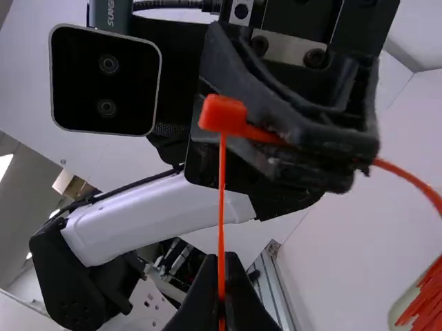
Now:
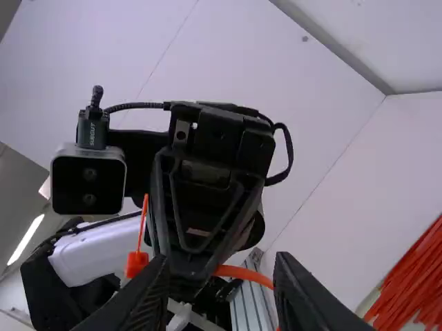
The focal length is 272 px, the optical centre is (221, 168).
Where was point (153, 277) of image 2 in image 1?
on the gripper
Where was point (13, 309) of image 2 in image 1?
[34, 301]
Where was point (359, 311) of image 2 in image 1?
[394, 310]
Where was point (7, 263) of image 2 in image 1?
[26, 258]
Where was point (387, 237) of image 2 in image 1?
[424, 227]
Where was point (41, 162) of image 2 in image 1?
[47, 154]
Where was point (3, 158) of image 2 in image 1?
[17, 155]
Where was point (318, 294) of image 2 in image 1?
on the gripper
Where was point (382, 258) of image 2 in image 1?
[420, 251]
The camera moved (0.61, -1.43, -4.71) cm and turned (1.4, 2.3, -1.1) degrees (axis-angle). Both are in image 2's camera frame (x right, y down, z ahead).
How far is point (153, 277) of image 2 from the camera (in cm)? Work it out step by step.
In image 1: it moves with the camera, so can't triangulate
Depth ≈ 7.6 cm
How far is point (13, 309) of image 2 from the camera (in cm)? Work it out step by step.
In image 1: (34, 301)
Lens distortion: small
With the camera's turn undone = (34, 301) rotated by (-1.4, -2.3, 1.1) degrees = (12, 310)
Shift in x = 12 - 13 = -1 px, too small to triangulate
Depth ≈ 362.0 cm
